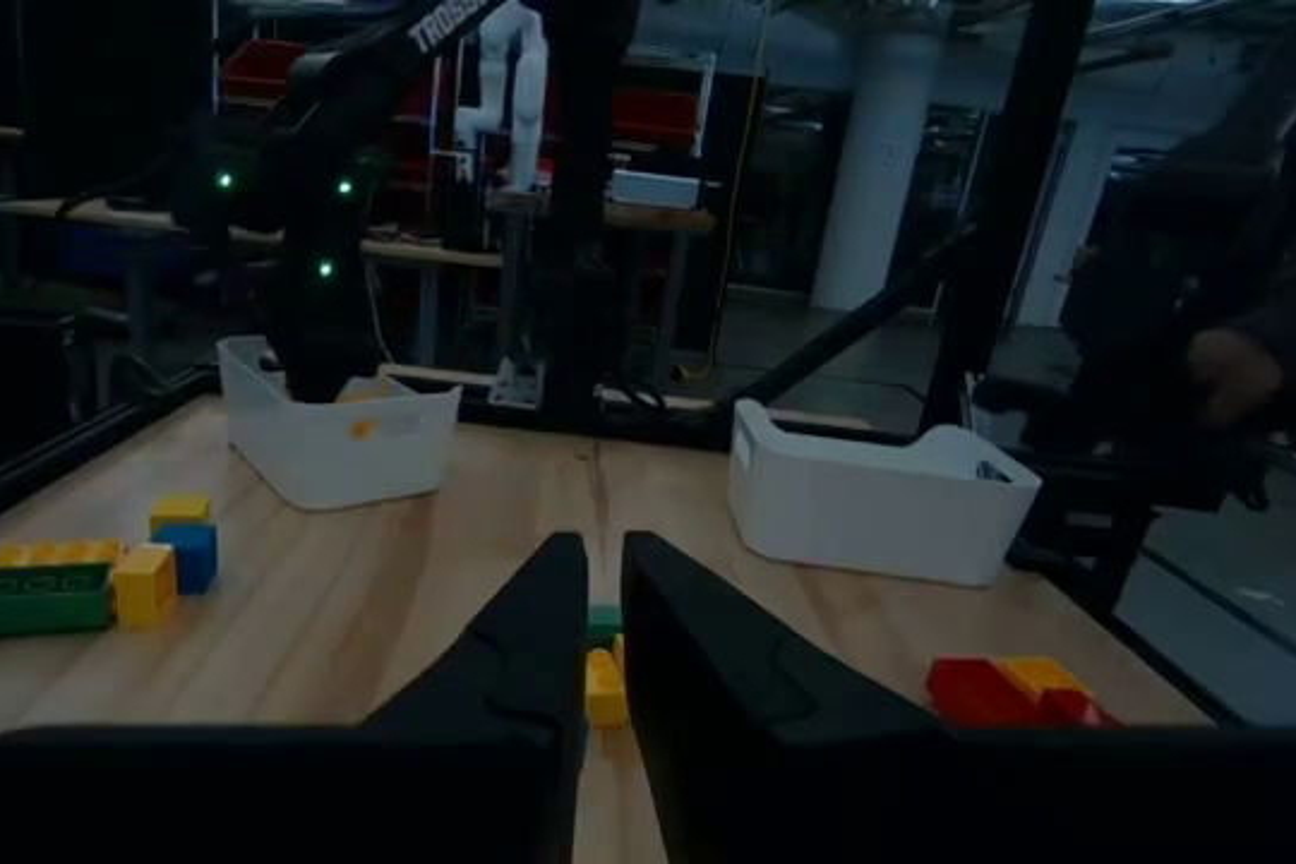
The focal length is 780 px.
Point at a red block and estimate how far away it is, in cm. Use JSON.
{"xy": [975, 697], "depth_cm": 37.9}
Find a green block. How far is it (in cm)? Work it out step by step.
Position in the image: (20, 601)
Opposite edges: (31, 567), (35, 631)
Span in pixels = √((35 - 31)² + (631 - 567)²) = 64 px
Physical span ≈ 3.3 cm
Depth = focal length · physical span / span in pixels = 780 · 3.3 / 64 = 40.2 cm
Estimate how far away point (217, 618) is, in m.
0.413
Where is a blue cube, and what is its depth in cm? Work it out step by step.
Position in the image: (190, 538)
Opposite edges: (184, 524), (184, 594)
Span in pixels = 594 - 524 = 70 px
Physical span ≈ 3.8 cm
Depth = focal length · physical span / span in pixels = 780 · 3.8 / 70 = 42.3 cm
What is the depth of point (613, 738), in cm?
35.8
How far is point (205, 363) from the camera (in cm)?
77.0
